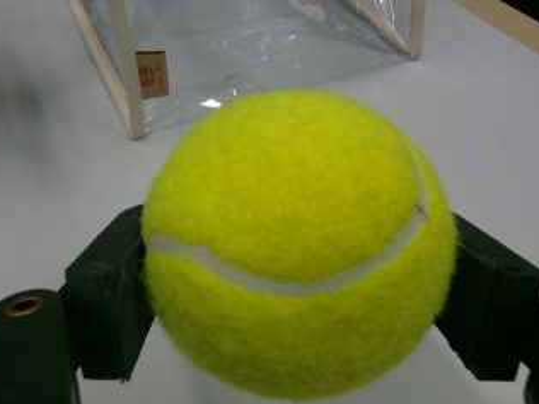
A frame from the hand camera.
Width across the tennis ball at (297, 222), please. [cm] Round it.
6 centimetres

Looking at this photo, what's the depth of the tennis ball at (297, 222), in cm? Round it.
6 centimetres

